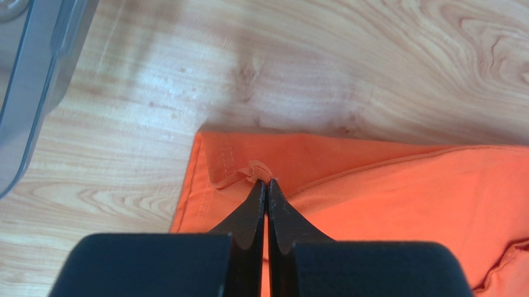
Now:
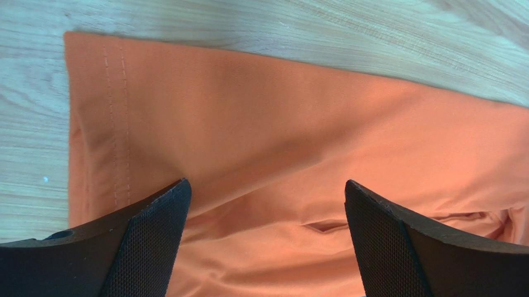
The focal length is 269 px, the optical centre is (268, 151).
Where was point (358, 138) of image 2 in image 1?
hidden
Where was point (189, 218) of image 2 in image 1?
moved
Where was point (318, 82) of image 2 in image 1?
hidden
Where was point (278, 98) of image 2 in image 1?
hidden
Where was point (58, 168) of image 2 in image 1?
hidden
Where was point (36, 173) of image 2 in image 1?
hidden
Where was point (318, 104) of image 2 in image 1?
hidden
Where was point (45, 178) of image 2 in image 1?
hidden
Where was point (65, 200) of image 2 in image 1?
hidden
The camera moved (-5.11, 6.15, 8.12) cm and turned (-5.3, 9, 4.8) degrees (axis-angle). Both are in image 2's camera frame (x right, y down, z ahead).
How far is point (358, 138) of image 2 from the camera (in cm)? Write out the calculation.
Same point in image 1: hidden, so can't triangulate
Estimated depth ≈ 18.3 cm
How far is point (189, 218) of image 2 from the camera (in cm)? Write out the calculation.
Same point in image 1: it moved, so can't triangulate
Estimated depth ≈ 16.0 cm
